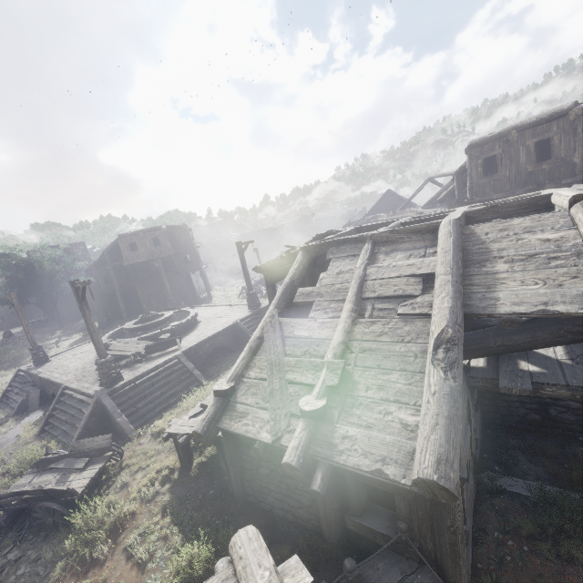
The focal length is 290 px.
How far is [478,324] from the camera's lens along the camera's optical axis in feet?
25.7

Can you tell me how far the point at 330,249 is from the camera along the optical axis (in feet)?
31.0

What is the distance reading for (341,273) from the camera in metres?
8.26

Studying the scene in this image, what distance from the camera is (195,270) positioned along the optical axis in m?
35.2

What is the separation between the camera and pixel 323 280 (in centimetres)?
848

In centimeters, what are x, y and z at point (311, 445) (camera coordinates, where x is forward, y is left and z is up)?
(508, -34, -269)

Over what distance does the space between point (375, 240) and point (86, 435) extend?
13.0 metres

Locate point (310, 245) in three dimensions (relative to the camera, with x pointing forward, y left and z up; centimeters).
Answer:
(992, -64, 157)

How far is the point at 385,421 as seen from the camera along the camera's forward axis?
4.86m

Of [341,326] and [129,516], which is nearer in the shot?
[341,326]

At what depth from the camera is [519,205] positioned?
8.50 metres

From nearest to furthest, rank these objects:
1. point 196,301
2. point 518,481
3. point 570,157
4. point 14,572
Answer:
1. point 518,481
2. point 14,572
3. point 570,157
4. point 196,301

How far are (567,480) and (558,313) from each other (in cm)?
417

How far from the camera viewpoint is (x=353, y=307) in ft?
23.0

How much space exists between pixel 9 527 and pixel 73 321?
4112 centimetres

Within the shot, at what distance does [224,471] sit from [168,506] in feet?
5.84

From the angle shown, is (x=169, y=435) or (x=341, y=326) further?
(x=169, y=435)

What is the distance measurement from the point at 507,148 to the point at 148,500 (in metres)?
20.5

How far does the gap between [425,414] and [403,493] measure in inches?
65.2

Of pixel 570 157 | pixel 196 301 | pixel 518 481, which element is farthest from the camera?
pixel 196 301

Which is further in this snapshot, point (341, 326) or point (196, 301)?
point (196, 301)

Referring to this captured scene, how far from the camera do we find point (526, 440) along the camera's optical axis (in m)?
7.46

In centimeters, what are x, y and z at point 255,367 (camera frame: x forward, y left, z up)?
(721, 89, -188)
